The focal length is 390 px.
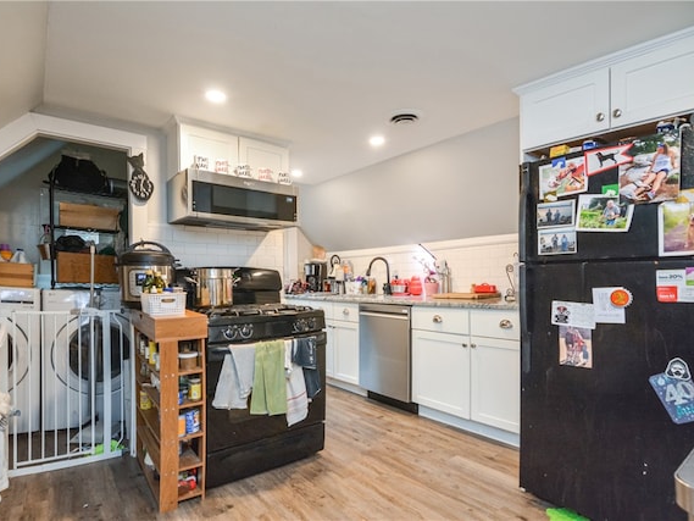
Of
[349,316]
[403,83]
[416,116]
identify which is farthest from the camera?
[349,316]

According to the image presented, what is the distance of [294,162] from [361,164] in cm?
65

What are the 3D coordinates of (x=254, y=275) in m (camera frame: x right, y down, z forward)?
(-0.78, 0.12, 3.22)

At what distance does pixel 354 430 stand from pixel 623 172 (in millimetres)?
2203

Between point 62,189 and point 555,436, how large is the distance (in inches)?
146

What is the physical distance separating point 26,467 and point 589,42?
367 cm

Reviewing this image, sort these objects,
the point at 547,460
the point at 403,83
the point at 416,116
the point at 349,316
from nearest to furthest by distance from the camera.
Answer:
the point at 547,460
the point at 403,83
the point at 416,116
the point at 349,316

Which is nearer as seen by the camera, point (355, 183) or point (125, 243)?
point (125, 243)

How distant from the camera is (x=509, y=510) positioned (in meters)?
1.84

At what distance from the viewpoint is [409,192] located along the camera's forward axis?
3.62m

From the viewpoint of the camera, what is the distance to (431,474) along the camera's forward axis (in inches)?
85.2

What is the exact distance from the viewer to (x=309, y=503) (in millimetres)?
1870

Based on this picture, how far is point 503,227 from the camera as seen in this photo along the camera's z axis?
10.5 ft

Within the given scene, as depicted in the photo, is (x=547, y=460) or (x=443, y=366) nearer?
(x=547, y=460)

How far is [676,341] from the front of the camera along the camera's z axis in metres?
1.54

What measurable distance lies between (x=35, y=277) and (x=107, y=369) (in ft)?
5.00

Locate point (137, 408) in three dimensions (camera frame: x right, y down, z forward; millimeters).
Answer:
(-1273, 894, 2312)

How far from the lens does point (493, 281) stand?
3260mm

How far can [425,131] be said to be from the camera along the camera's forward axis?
117 inches

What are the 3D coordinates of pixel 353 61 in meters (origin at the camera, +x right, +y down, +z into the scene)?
(0.03, -1.02, 2.00)

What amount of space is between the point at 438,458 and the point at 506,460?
0.40 m

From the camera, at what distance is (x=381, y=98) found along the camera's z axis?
2431 millimetres

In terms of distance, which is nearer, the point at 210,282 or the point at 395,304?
the point at 210,282
